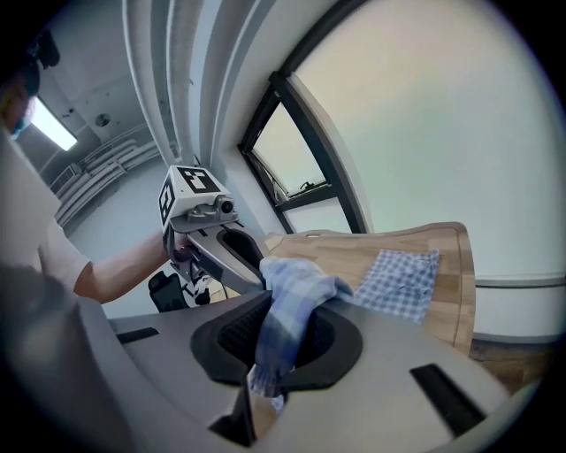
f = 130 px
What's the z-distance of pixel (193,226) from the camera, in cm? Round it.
The distance from the camera to pixel (193,226) is 14 centimeters.
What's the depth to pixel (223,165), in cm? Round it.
The camera sees pixel (223,165) at a depth of 140 centimeters.
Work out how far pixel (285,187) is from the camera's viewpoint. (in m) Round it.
In camera coordinates, pixel (285,187) has a depth of 1.54 meters.
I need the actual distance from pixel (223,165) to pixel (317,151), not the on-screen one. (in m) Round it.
Pixel (223,165) and pixel (317,151) are 1.11 meters apart.
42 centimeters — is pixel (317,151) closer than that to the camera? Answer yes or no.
No
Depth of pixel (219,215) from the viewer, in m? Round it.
Pixel (219,215) has a depth from the camera of 0.17 meters.
